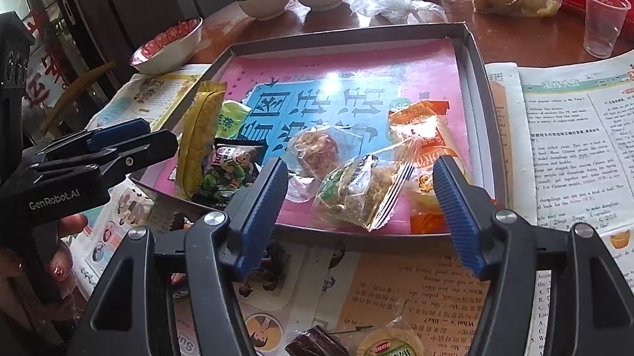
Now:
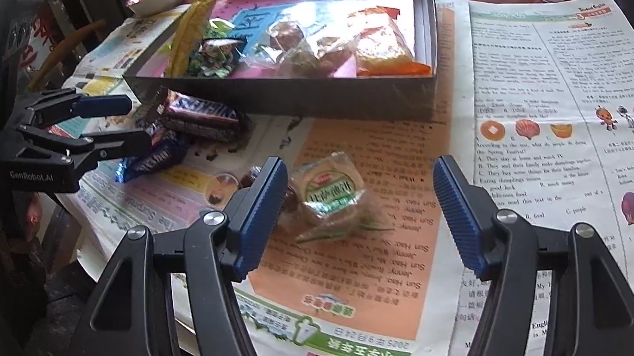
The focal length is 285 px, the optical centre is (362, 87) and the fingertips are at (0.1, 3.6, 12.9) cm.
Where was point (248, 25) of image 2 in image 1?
[266, 110]
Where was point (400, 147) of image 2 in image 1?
[458, 289]
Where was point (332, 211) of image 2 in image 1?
out of view
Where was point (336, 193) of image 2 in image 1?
out of view
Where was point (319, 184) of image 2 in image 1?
[377, 353]
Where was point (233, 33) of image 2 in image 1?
[249, 121]
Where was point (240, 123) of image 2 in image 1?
[273, 260]
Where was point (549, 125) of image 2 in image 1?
[609, 237]
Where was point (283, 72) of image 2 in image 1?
[320, 217]
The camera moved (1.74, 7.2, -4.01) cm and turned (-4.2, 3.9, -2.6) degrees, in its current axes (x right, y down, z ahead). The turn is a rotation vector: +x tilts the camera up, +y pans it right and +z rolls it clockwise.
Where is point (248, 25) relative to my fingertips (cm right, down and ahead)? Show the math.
Match in image 1: (266, 110)
Lens distortion: too large to triangulate
Estimated depth ≈ 31.3 cm
Right of the camera ≈ -13.5 cm
Down from the camera ≈ -7.4 cm
Offset = (right, down, depth) - fingertips = (-13.5, -7.4, 31.3) - (0.1, 3.6, 12.9) = (-13.6, -11.0, 18.4) cm
Is that point where the fingertips would close? no
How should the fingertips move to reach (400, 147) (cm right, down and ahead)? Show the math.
Match in image 1: (458, 289)
Lens distortion: too large to triangulate
Estimated depth ≈ 18.1 cm
Right of the camera = (x - centre x) · depth / focal length = (400 - 362) · 18.1 / 285 = 2.4 cm
Down from the camera = (y - centre y) · depth / focal length = (147 - 87) · 18.1 / 285 = 3.8 cm
Offset = (right, down, depth) - fingertips = (2.4, 3.8, 18.1) - (0.1, 3.6, 12.9) = (2.3, 0.2, 5.2) cm
Is that point where the fingertips would close? no
